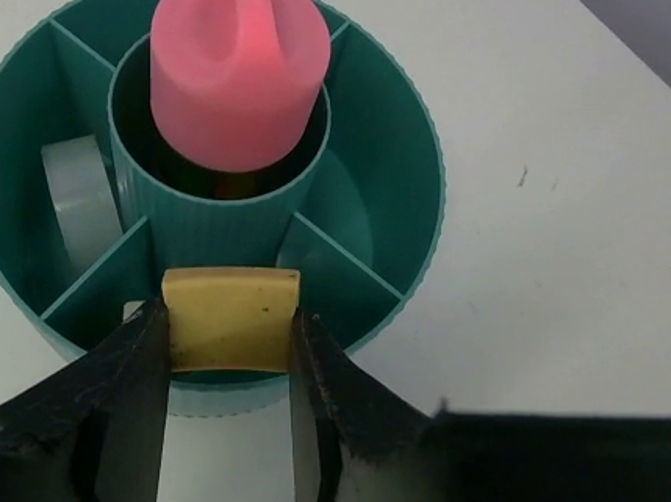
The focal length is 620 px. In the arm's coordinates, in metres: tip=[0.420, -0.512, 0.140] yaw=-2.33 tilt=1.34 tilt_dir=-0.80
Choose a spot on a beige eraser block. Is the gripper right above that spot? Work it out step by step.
Beige eraser block: pixel (232, 313)
Where the gripper would land: (229, 324)
Offset right in the picture ≈ -0.001 m
Offset up in the picture ≈ 0.001 m
Picture right, in the arm's axes = (cos(yaw), sin(yaw)) = (cos(-2.33), sin(-2.33)) = (-0.688, -0.725)
Picture up, in the arm's axes = (-sin(yaw), cos(yaw)) = (0.725, -0.688)
Move = offset right × picture right + offset up × picture up = -0.001 × (-0.688, -0.725) + 0.001 × (0.725, -0.688) = (0.001, 0.000) m
Target = tip + move = (0.420, -0.512) + (0.001, 0.000) = (0.421, -0.512) m
Distance to move = √(0.001² + 0.000²) = 0.001 m
Lined up (within 0.02 m)? 0.001 < 0.02, so yes
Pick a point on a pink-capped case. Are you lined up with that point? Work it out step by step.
Pink-capped case: pixel (232, 61)
Where the gripper would land: (229, 324)
Offset right in the picture ≈ -0.006 m
Offset up in the picture ≈ 0.041 m
Picture right, in the arm's axes = (cos(yaw), sin(yaw)) = (cos(-2.33), sin(-2.33)) = (-0.688, -0.725)
Picture up, in the arm's axes = (-sin(yaw), cos(yaw)) = (0.725, -0.688)
Move = offset right × picture right + offset up × picture up = -0.006 × (-0.688, -0.725) + 0.041 × (0.725, -0.688) = (0.034, -0.024) m
Target = tip + move = (0.420, -0.512) + (0.034, -0.024) = (0.454, -0.536) m
Distance to move = √(0.034² + (-0.024)²) = 0.042 m
Lined up (within 0.02 m)? 0.042 ≥ 0.02, so no
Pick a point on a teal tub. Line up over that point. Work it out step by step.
Teal tub: pixel (3, 133)
Where the gripper would land: (229, 324)
Offset right in the picture ≈ -0.074 m
Offset up in the picture ≈ 0.073 m
Picture right, in the arm's axes = (cos(yaw), sin(yaw)) = (cos(-2.33), sin(-2.33)) = (-0.688, -0.725)
Picture up, in the arm's axes = (-sin(yaw), cos(yaw)) = (0.725, -0.688)
Move = offset right × picture right + offset up × picture up = -0.074 × (-0.688, -0.725) + 0.073 × (0.725, -0.688) = (0.104, 0.003) m
Target = tip + move = (0.420, -0.512) + (0.104, 0.003) = (0.524, -0.509) m
Distance to move = √(0.104² + 0.003²) = 0.104 m
Lined up before the move (within 0.02 m)? 0.104 ≥ 0.02, so no
